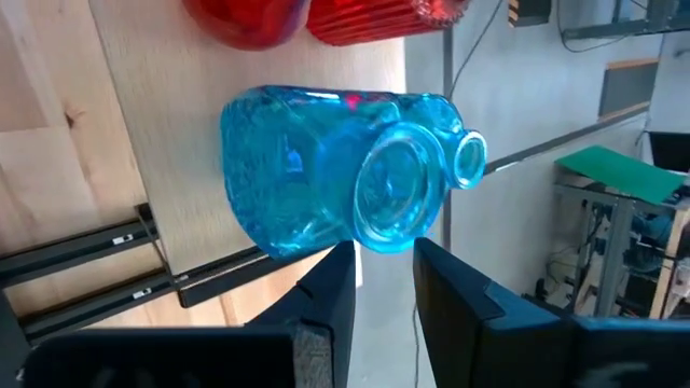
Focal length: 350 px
need to line up on the red vase at pixel (x=252, y=25), how much each way

Left 57 millimetres / up 72 millimetres.

Please estimate how far the red vase at pixel (x=252, y=25) lies ahead of the gripper tips along its pointing axis.

Approximately 82 millimetres.

